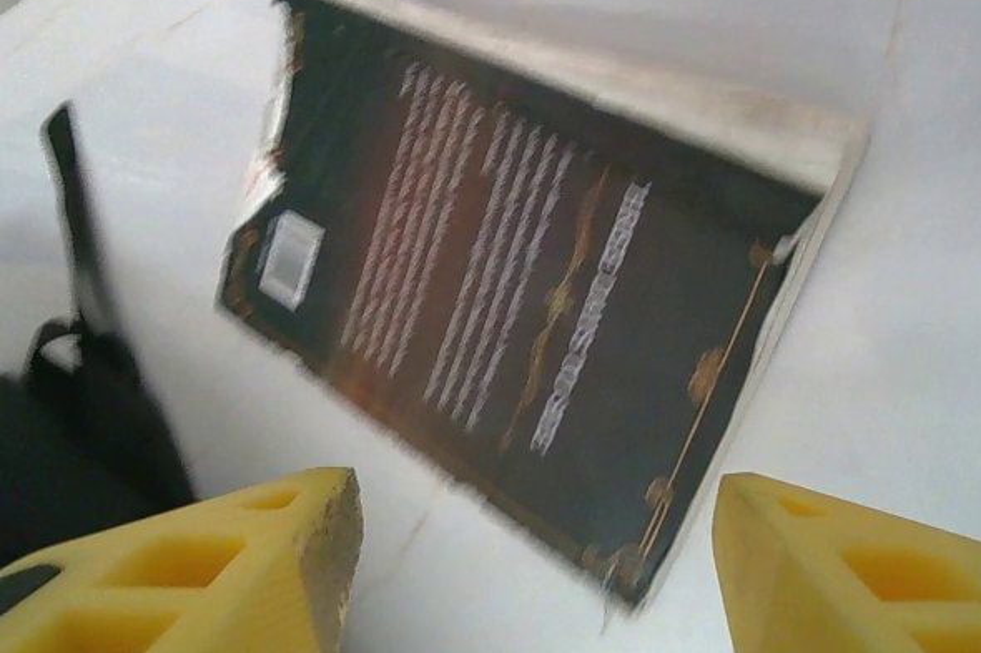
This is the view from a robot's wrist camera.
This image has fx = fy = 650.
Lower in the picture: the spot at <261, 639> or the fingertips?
The spot at <261, 639>.
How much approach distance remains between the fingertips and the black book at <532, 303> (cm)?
Approximately 10.3 cm.
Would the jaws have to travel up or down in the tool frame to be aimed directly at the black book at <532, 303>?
Down.
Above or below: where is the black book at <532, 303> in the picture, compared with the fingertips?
Above.
